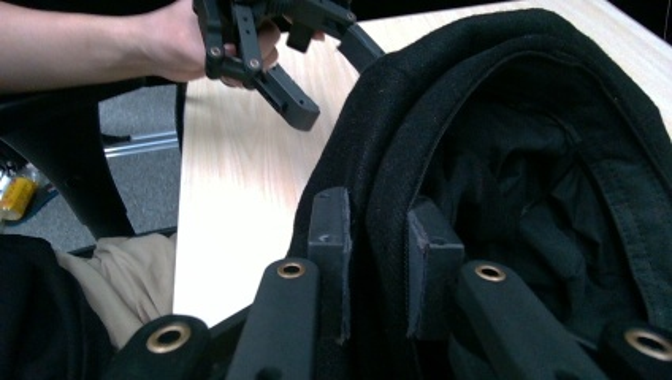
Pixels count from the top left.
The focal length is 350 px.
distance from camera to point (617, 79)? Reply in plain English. Point (617, 79) is at a depth of 13.6 cm.
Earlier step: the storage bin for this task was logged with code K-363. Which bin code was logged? The logged bin code was K-363.
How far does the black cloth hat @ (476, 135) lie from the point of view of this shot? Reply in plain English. The z-distance from the camera to the black cloth hat @ (476, 135) is 14.8 cm.
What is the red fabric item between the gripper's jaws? The fabric item between the jaws is black, not red, and looks like a hat.
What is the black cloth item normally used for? Wearing on the head
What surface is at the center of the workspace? A light wood-grain tabletop
